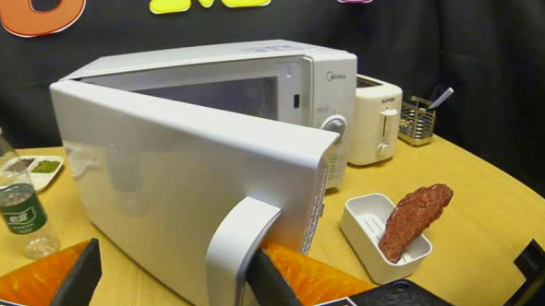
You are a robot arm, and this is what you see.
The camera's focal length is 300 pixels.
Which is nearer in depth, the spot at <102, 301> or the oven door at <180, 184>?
oven door at <180, 184>
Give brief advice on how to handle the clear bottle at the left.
Grip it gently and keep it upright.
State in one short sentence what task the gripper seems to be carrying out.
The gripper seems to be opening or closing the microwave door.
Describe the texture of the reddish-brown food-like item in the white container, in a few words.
Rough and bumpy
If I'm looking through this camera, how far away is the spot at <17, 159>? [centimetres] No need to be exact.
24
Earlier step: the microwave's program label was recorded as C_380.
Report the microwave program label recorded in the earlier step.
C_380
